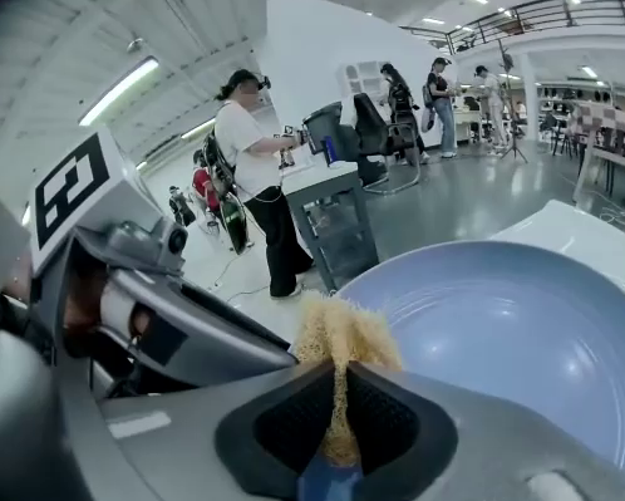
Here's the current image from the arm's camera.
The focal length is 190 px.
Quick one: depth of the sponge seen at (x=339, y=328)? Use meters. 0.106 meters, roughly.
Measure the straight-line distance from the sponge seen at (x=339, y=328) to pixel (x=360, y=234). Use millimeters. Roughly 1052 millimeters.
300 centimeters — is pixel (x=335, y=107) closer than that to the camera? Yes
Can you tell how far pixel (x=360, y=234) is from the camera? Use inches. Close to 43.8 inches.
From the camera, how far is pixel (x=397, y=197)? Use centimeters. The depth is 171.1 centimeters.
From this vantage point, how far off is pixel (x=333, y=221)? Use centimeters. It's roughly 123.8 centimeters from the lens.
